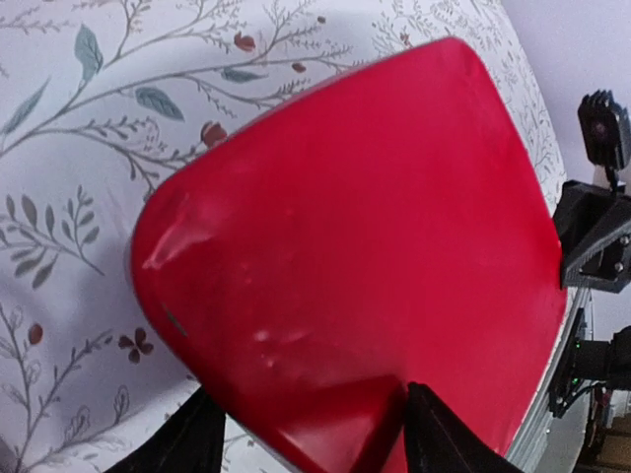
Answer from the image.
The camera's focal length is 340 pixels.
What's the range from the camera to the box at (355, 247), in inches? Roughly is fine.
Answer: I'd say 3 inches.
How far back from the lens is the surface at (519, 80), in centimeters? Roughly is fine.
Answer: The depth is 36 centimeters.
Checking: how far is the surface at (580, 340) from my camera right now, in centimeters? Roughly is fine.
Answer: The depth is 39 centimeters.
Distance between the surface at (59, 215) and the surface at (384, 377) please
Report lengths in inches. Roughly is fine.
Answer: About 5 inches, straight-line.
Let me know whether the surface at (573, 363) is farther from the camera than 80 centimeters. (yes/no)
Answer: No.
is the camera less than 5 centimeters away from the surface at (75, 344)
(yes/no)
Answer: No.
